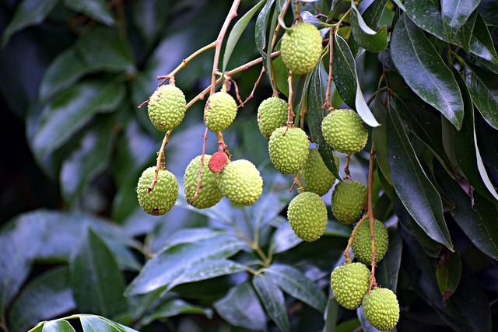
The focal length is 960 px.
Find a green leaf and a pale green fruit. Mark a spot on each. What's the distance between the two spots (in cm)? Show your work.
Green leaf: pixel (415, 183), depth ≈ 59.0 cm
Pale green fruit: pixel (205, 184), depth ≈ 59.9 cm
Offset across the image ≈ 13.0 cm
Depth offset = 59.9 - 59.0 = 0.9 cm
Total distance = √(offset across the image² + depth offset²) = √(13.0² + 0.9²) = 13.0 cm
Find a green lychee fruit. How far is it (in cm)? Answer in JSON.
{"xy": [301, 47], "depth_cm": 55.5}
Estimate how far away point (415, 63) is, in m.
0.57
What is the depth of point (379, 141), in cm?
60.7
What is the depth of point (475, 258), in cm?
75.5
